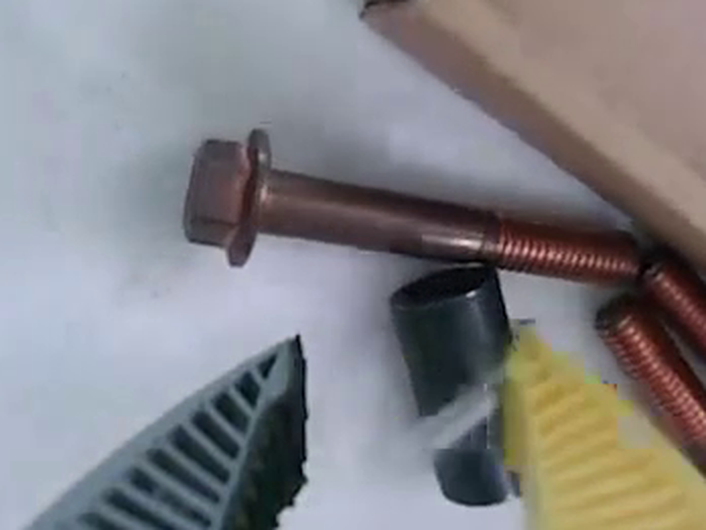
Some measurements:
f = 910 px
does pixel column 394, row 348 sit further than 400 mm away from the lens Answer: No
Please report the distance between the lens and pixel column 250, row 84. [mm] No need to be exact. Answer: 151
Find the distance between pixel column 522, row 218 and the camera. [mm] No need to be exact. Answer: 158
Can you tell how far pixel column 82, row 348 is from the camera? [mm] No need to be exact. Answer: 152
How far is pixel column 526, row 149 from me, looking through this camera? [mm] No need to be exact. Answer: 164
